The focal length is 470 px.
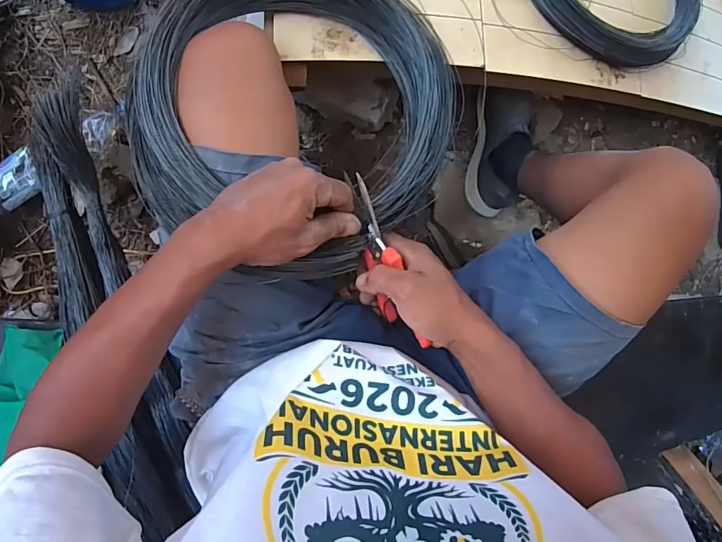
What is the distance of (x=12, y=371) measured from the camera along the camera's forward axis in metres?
0.501

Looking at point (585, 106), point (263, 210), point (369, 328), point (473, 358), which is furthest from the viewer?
point (585, 106)

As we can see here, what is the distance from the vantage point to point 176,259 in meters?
0.333

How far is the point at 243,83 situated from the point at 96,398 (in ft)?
0.996

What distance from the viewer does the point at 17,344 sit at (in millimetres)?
493

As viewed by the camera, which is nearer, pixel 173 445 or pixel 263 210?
pixel 263 210

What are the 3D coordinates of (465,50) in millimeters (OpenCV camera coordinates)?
(127, -257, 503)

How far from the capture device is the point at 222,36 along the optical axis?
404 millimetres

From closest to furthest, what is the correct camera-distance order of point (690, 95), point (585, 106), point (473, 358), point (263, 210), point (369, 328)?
point (263, 210)
point (473, 358)
point (369, 328)
point (690, 95)
point (585, 106)

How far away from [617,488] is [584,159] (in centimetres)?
36.2

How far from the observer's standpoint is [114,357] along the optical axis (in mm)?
305

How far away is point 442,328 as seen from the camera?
410 mm

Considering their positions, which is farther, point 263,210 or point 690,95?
point 690,95

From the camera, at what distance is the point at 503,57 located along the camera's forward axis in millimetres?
520

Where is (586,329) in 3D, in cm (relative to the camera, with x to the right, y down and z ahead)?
(21.1, 5.5, 40.2)

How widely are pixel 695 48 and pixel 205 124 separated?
726 millimetres

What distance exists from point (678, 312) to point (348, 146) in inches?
26.39

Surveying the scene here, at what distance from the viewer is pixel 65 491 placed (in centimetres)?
24.3

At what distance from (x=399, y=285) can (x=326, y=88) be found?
43.4 cm

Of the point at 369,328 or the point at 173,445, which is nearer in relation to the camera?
the point at 369,328

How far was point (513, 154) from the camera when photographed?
0.721m

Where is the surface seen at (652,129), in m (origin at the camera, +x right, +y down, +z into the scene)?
(0.654, -0.304, 0.868)

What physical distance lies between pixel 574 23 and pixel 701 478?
940 millimetres
